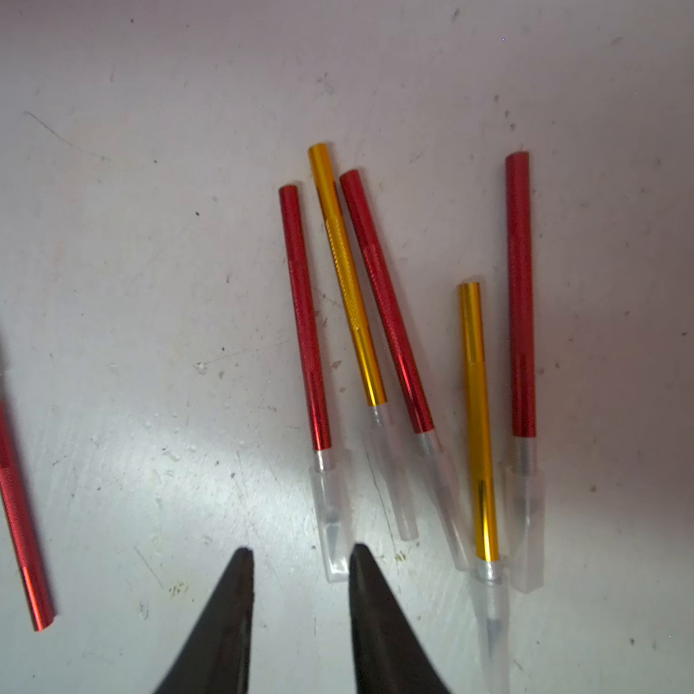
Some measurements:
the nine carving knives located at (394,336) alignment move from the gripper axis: 0.033m to the right; 0.025m up.
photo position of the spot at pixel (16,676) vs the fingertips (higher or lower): Lower.
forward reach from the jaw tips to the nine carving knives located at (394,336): 0.071m.
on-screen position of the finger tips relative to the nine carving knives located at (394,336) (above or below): Below.
